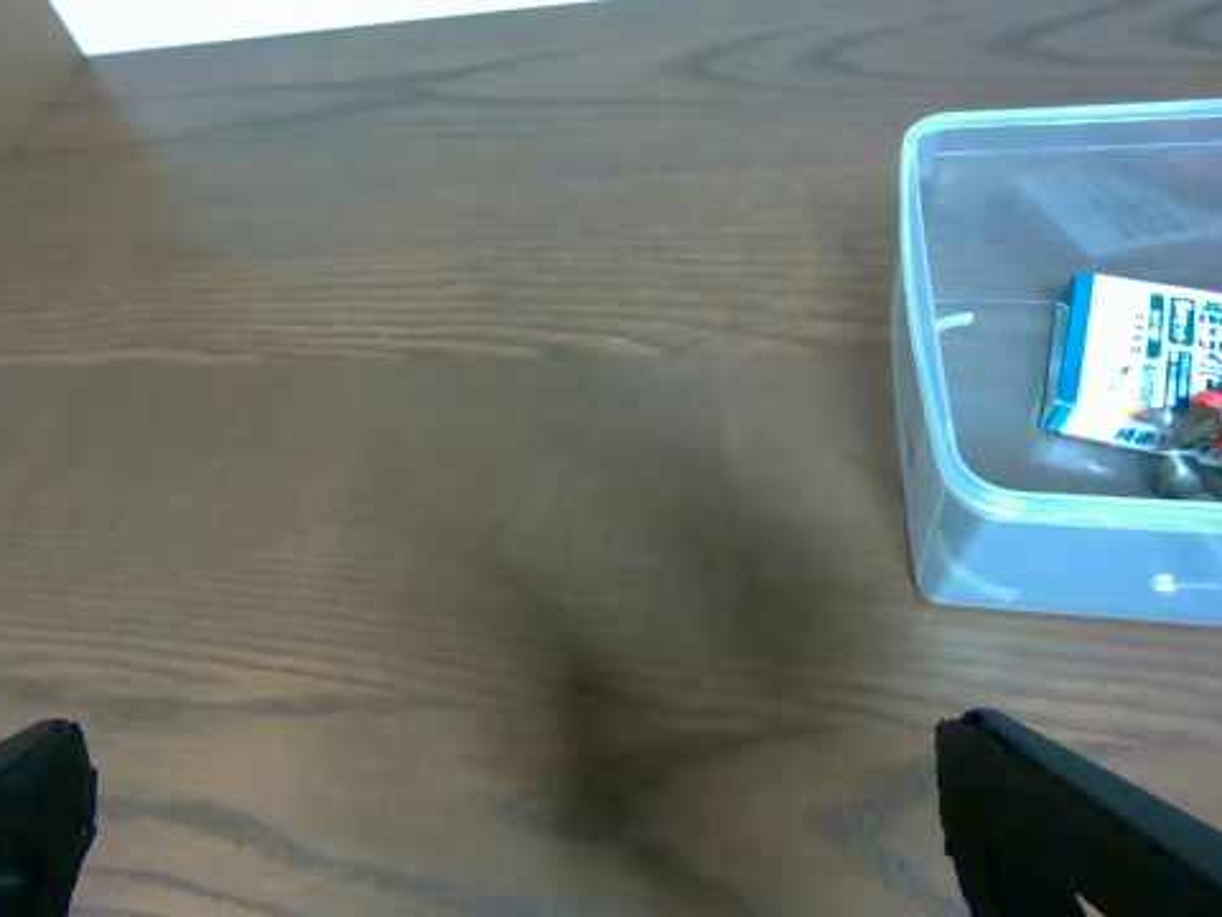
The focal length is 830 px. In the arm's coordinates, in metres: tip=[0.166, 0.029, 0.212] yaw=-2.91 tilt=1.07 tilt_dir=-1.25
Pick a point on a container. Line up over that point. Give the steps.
Container: pixel (1179, 192)
Where the gripper would land: below the picture
Offset right in the picture ≈ 0.244 m
Offset up in the picture ≈ 0.264 m
Picture right, in the arm's axes = (cos(yaw), sin(yaw)) = (cos(-2.91), sin(-2.91)) = (-0.973, -0.230)
Picture up, in the arm's axes = (-sin(yaw), cos(yaw)) = (0.230, -0.973)
Move = offset right * picture right + offset up * picture up = 0.244 * (-0.973, -0.230) + 0.264 * (0.230, -0.973) = (-0.177, -0.313) m
Goal = tip + move = (0.166, 0.029) + (-0.177, -0.313) = (-0.011, -0.284) m
Length of the move = sqrt((-0.177)^2 + (-0.313)^2) = 0.360 m
Already lined up (within 0.02 m)? 0.360 >= 0.02, so no
